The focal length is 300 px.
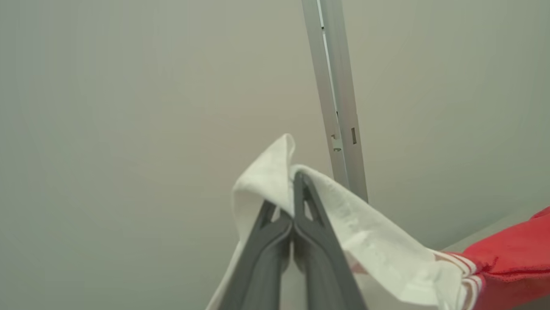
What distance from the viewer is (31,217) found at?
0.46 metres

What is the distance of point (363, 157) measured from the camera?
61.9 centimetres

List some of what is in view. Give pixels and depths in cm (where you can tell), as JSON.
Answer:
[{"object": "metal post", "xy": [334, 80], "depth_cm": 57.1}, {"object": "white sleeve", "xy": [375, 244]}]

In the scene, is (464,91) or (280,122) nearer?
(280,122)

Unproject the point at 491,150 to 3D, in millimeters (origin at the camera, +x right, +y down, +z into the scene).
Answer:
(531, -11, 712)

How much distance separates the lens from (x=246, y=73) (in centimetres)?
52.0

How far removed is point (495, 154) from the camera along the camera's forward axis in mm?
718

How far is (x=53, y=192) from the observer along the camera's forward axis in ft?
1.53

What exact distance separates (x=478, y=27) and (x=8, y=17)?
33.17 inches

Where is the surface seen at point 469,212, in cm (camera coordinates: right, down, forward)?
(49.2, 14.5, 73.2)

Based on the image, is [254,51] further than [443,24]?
No

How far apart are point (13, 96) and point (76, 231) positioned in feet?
0.74

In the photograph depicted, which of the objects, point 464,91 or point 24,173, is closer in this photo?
point 24,173

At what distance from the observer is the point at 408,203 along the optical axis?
26.48 inches

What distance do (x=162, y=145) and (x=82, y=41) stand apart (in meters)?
0.19

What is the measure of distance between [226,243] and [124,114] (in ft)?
0.95

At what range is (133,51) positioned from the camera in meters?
0.47

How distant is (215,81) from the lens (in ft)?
1.67
